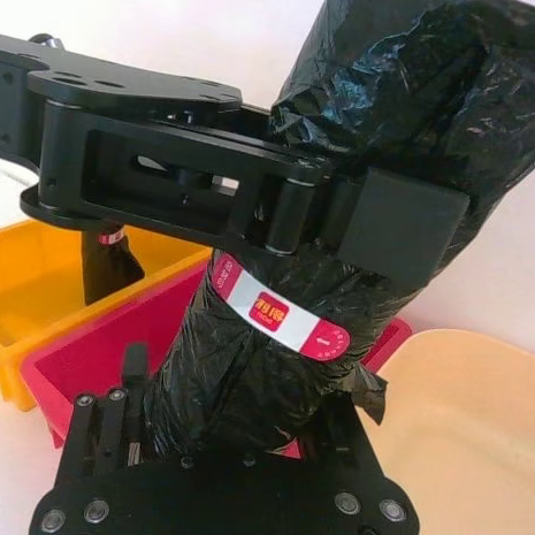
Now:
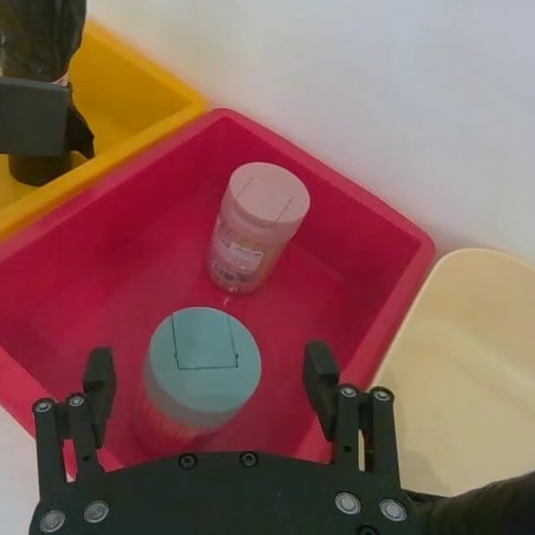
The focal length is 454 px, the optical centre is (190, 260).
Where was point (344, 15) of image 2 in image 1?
hidden
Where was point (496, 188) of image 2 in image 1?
[449, 277]
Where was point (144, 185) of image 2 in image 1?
[175, 300]
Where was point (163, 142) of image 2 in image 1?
[189, 269]
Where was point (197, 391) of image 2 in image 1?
hidden
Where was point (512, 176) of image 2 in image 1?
[456, 266]
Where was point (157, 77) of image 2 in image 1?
hidden
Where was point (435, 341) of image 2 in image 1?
[442, 421]
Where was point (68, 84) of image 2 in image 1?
[124, 236]
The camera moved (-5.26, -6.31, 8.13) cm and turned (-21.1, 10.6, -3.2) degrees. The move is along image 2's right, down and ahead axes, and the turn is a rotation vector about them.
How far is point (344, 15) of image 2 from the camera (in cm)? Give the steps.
In image 1: hidden, so can't triangulate
Estimated depth ≈ 26.6 cm
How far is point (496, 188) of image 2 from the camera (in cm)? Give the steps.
In image 1: (449, 277)
Lens distortion: small
With the camera's turn undone = (449, 277) rotated by (21.1, -10.6, 3.2) degrees = (359, 122)
Shift in x = 359 − 496 = -137 px
Pixels from centre = 359 − 190 = 169 px
Depth = (focal length × move right − pixels from centre × move ahead) ÷ shift = (454 × (-5.26) − 169 × 8.13) ÷ (-137) = (-2388.04 − 1373.97) ÷ (-137) = -3762.01 ÷ (-137) = 27.5 cm
